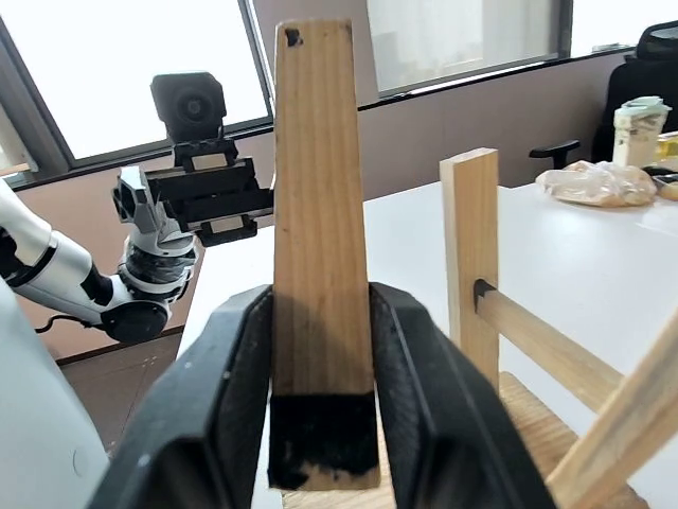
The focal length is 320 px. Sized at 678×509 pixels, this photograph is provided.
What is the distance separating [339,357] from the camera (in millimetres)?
89

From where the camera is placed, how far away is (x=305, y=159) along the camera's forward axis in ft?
0.35

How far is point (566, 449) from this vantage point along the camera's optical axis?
23.8 cm

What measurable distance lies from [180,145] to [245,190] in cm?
5.4

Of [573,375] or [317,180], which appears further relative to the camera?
[573,375]

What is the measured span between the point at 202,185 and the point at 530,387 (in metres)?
0.34

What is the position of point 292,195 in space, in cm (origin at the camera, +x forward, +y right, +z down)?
(10.3, -1.3, -2.5)

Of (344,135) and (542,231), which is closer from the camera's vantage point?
(344,135)

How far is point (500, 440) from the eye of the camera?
0.05 m

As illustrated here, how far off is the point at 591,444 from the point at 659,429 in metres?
0.04

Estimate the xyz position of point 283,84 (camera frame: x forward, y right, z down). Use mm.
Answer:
(110, -17, -64)

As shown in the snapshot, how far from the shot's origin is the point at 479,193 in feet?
0.74

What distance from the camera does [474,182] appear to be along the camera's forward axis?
221 mm

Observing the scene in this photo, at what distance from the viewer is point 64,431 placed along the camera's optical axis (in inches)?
10.55

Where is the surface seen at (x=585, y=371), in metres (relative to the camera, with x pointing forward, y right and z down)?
(0.170, 0.133, 0.052)

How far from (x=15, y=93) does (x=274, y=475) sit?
70.52 inches

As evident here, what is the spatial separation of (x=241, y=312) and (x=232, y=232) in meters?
0.17

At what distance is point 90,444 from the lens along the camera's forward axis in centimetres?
29.7

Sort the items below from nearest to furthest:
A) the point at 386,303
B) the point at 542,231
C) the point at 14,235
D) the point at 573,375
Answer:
the point at 386,303, the point at 573,375, the point at 14,235, the point at 542,231

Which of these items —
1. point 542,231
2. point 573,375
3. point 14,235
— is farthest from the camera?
point 542,231

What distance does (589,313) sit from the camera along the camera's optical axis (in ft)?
1.26

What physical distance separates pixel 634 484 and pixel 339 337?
0.969ft
